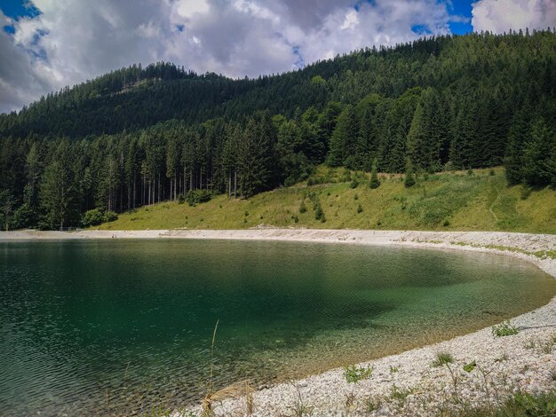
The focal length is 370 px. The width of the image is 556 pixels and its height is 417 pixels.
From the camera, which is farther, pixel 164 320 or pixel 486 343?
pixel 164 320

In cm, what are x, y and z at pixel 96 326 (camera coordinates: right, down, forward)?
(-1072, 700, 2170)

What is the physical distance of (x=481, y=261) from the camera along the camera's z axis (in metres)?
45.3

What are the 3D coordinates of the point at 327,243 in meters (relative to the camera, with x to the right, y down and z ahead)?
(9.92, 7.06, 74.00)

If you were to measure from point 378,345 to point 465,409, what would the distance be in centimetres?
991

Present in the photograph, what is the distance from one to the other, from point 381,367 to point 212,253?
4754cm

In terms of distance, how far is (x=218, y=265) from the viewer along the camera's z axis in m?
45.4

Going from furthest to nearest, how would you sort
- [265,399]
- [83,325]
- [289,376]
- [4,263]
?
[4,263]
[83,325]
[289,376]
[265,399]

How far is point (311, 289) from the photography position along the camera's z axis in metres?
31.5

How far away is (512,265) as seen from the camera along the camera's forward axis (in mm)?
40906

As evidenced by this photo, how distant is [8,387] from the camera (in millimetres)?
13703

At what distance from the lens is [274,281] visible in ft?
115

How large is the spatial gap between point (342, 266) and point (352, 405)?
33.9 meters

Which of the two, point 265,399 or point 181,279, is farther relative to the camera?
point 181,279

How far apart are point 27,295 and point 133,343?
1744cm

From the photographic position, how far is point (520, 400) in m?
7.48

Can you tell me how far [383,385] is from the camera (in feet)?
37.4

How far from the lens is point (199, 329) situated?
2086 centimetres

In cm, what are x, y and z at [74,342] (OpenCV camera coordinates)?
(-1058, 694, 1909)

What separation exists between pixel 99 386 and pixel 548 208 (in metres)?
72.0

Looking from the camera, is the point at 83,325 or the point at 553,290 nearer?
the point at 83,325

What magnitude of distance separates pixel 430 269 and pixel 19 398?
38.0m

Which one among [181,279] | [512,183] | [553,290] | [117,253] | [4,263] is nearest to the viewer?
[553,290]
